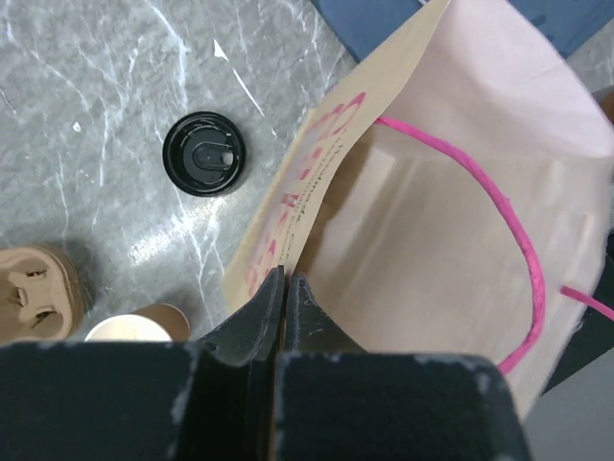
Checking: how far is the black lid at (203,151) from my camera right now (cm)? About 40.9 centimetres.
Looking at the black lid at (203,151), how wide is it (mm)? About 88 millimetres.
